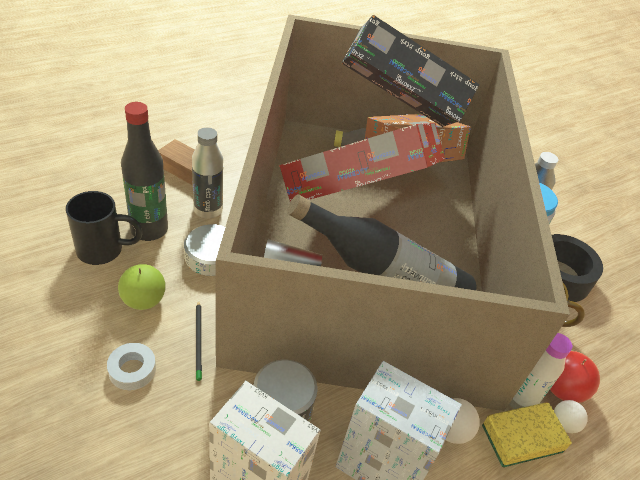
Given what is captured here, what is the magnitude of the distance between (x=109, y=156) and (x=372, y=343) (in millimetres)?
629

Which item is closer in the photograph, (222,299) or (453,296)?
(453,296)

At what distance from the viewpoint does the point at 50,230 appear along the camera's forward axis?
97.4 cm

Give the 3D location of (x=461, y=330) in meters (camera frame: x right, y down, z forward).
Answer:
(0.167, 0.107, 0.730)

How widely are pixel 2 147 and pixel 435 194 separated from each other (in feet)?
2.569

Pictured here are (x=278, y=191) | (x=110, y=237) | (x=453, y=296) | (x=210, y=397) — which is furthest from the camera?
(x=278, y=191)

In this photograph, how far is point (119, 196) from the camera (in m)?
1.045

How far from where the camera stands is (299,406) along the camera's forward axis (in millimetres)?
693

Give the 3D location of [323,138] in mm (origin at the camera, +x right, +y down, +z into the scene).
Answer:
(7, -201, 1222)

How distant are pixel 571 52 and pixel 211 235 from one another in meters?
1.160

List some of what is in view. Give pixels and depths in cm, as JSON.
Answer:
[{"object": "bottle", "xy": [207, 175], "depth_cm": 96.7}]

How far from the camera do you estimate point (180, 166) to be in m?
1.073

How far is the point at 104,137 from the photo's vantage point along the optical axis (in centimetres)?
114.7

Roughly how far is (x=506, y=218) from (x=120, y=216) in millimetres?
573

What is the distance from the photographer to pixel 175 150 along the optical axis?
1094mm

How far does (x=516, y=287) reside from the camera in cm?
83.6

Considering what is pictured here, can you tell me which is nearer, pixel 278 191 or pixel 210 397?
pixel 210 397

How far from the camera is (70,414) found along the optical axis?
769 millimetres
